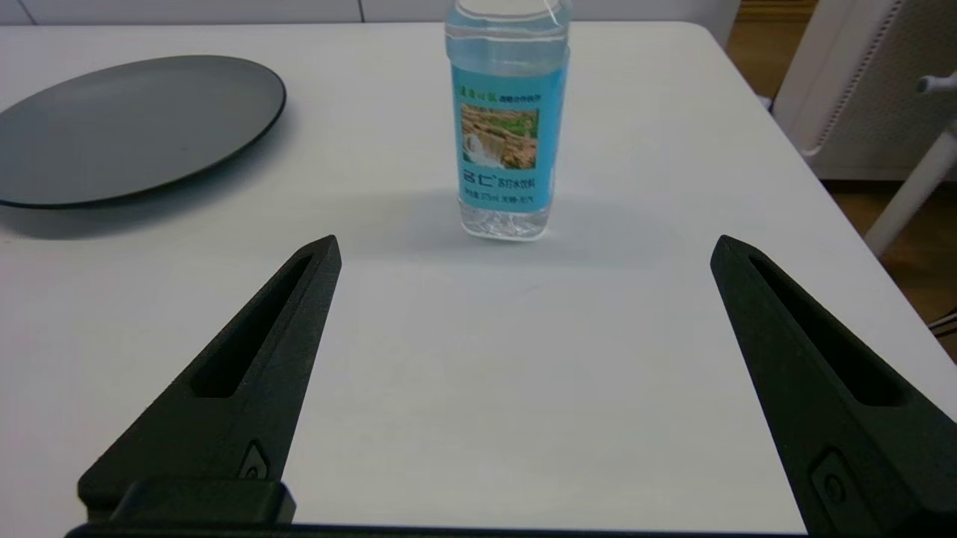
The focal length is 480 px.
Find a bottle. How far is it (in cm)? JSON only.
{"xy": [506, 34], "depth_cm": 20.8}
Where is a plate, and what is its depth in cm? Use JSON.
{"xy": [144, 122], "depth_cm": 39.0}
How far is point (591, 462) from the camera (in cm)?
19.2
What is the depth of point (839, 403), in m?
0.076
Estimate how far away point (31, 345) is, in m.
0.240
